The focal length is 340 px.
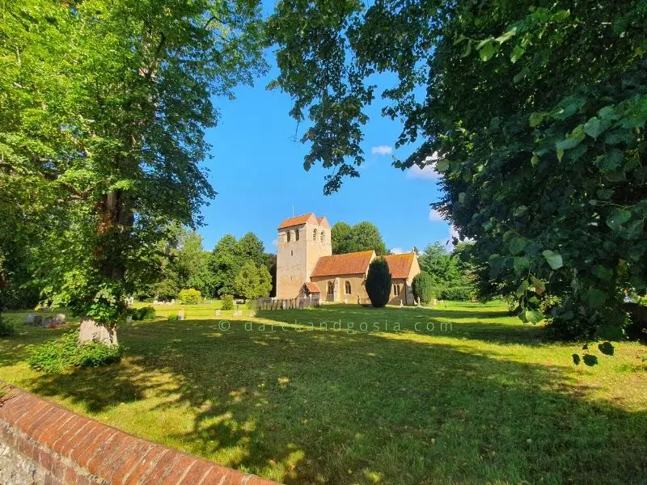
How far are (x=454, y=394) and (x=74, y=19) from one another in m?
11.6

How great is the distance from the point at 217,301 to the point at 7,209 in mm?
42214

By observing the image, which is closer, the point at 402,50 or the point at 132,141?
the point at 402,50

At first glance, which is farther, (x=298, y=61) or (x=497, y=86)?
(x=298, y=61)

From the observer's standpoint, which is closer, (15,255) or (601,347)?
(601,347)

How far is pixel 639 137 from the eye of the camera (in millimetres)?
1624

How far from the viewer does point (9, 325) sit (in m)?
14.2

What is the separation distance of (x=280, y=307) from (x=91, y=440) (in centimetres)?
2979

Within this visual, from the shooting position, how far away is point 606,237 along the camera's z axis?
166 centimetres

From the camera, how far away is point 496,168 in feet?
6.48

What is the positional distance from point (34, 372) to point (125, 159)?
5.60 metres

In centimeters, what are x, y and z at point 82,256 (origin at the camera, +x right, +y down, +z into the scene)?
(-563, 33, 801)

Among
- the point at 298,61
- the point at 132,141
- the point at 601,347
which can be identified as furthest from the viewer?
the point at 132,141

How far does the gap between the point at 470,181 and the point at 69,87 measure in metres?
8.43

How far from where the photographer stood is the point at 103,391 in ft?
22.3

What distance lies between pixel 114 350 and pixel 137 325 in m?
11.4

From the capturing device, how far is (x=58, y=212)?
920cm

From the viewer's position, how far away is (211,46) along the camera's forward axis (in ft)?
35.6

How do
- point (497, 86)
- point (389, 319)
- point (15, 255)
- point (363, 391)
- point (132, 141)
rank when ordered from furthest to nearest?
1. point (389, 319)
2. point (15, 255)
3. point (132, 141)
4. point (363, 391)
5. point (497, 86)

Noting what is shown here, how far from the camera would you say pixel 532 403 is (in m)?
5.77

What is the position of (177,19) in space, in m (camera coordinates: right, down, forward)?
(-3.83, -5.85, 8.99)

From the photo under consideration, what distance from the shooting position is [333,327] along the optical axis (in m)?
17.3

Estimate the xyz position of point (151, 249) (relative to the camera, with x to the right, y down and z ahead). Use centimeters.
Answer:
(-449, 18, 895)
